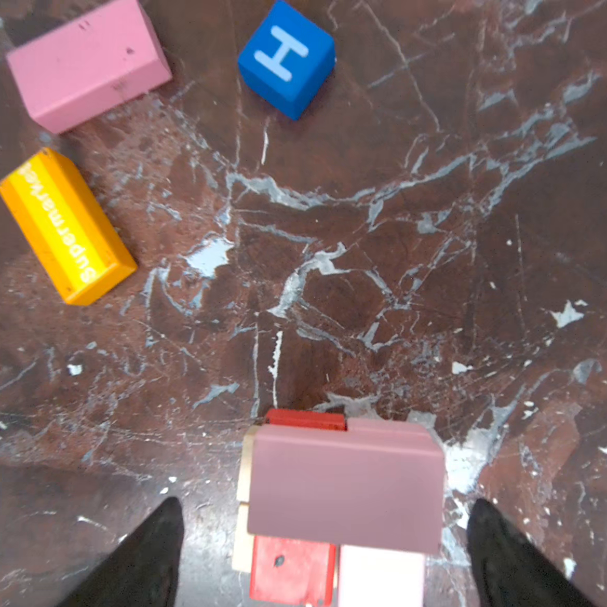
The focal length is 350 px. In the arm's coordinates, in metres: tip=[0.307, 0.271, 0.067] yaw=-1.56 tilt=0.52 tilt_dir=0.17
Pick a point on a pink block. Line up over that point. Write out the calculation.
Pink block: at (97, 61)
Where the gripper would land: (323, 489)
Gap right in the picture ~ -0.097 m
Gap up in the picture ~ 0.154 m
Picture right, in the arm's axes = (cos(yaw), sin(yaw)) = (cos(-1.56), sin(-1.56)) = (0.011, -1.000)
Picture up, in the arm's axes = (-sin(yaw), cos(yaw)) = (1.000, 0.011)
Move = gap right * picture right + gap up * picture up = -0.097 * (0.011, -1.000) + 0.154 * (1.000, 0.011) = (0.153, 0.099) m
Goal = tip + move = (0.307, 0.271) + (0.153, 0.099) = (0.460, 0.370) m
Length of the move = sqrt(0.153**2 + 0.099**2) = 0.182 m
Lined up before moving (within 0.02 m)? 0.182 >= 0.02, so no
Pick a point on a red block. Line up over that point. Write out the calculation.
Red block: at (291, 565)
Where the gripper would land: (323, 489)
Gap right in the picture ~ -0.012 m
Gap up in the picture ~ -0.031 m
Picture right, in the arm's axes = (cos(yaw), sin(yaw)) = (cos(-1.56), sin(-1.56)) = (0.011, -1.000)
Picture up, in the arm's axes = (-sin(yaw), cos(yaw)) = (1.000, 0.011)
Move = gap right * picture right + gap up * picture up = -0.012 * (0.011, -1.000) + (-0.031) * (1.000, 0.011) = (-0.031, 0.012) m
Goal = tip + move = (0.307, 0.271) + (-0.031, 0.012) = (0.276, 0.283) m
Length of the move = sqrt((-0.031)**2 + 0.012**2) = 0.033 m
Lined up before moving (within 0.02 m)? 0.033 >= 0.02, so no
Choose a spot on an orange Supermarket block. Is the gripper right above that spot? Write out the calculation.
Orange Supermarket block: at (80, 250)
Where the gripper would land: (323, 489)
Gap right in the picture ~ -0.104 m
Gap up in the picture ~ 0.078 m
Picture right, in the arm's axes = (cos(yaw), sin(yaw)) = (cos(-1.56), sin(-1.56)) = (0.011, -1.000)
Picture up, in the arm's axes = (-sin(yaw), cos(yaw)) = (1.000, 0.011)
Move = gap right * picture right + gap up * picture up = -0.104 * (0.011, -1.000) + 0.078 * (1.000, 0.011) = (0.077, 0.105) m
Goal = tip + move = (0.307, 0.271) + (0.077, 0.105) = (0.384, 0.376) m
Length of the move = sqrt(0.077**2 + 0.105**2) = 0.130 m
Lined up (within 0.02 m)? 0.130 >= 0.02, so no
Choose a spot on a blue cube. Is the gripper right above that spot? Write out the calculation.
Blue cube: at (287, 57)
Where the gripper would land: (323, 489)
Gap right in the picture ~ -0.016 m
Gap up in the picture ~ 0.151 m
Picture right, in the arm's axes = (cos(yaw), sin(yaw)) = (cos(-1.56), sin(-1.56)) = (0.011, -1.000)
Picture up, in the arm's axes = (-sin(yaw), cos(yaw)) = (1.000, 0.011)
Move = gap right * picture right + gap up * picture up = -0.016 * (0.011, -1.000) + 0.151 * (1.000, 0.011) = (0.151, 0.018) m
Goal = tip + move = (0.307, 0.271) + (0.151, 0.018) = (0.458, 0.289) m
Length of the move = sqrt(0.151**2 + 0.018**2) = 0.152 m
Lined up (within 0.02 m)? 0.152 >= 0.02, so no
